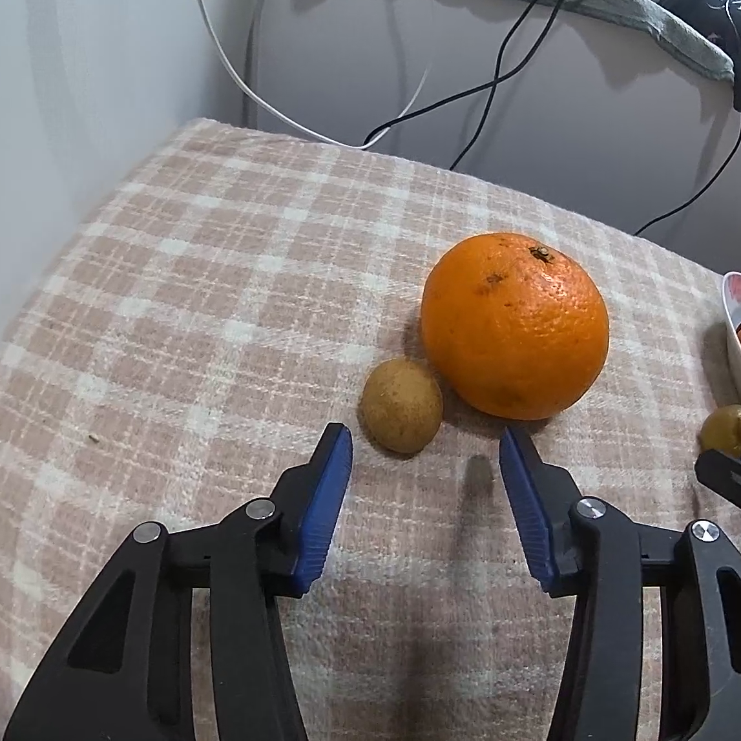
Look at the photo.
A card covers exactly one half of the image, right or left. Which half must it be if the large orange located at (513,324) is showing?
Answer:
left
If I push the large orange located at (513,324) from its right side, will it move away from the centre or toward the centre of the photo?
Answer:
toward the centre
